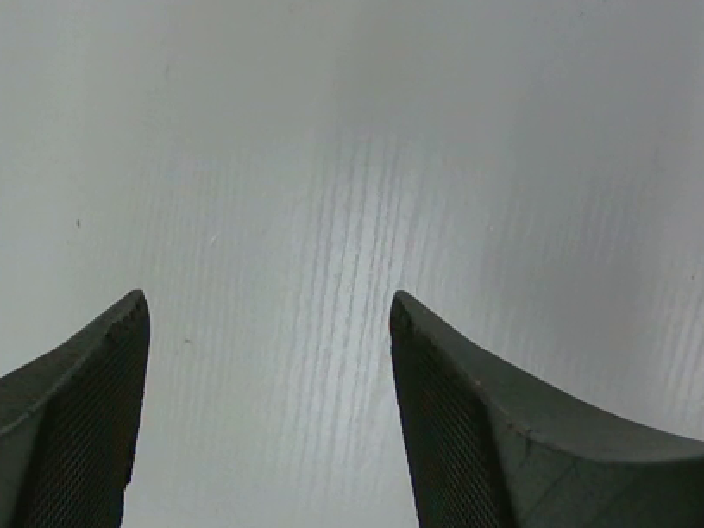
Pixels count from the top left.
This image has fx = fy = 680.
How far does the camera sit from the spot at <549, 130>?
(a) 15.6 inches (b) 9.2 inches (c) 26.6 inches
(b) 9.2 inches
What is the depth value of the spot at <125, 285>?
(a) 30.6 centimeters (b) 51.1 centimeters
(a) 30.6 centimeters
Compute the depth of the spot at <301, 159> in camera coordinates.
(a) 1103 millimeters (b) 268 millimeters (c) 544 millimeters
(b) 268 millimeters
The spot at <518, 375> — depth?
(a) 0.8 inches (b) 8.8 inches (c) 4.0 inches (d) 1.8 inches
(c) 4.0 inches
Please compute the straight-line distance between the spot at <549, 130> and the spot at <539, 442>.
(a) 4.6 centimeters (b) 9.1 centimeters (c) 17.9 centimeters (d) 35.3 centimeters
(c) 17.9 centimeters
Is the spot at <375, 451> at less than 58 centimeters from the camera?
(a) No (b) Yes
(b) Yes
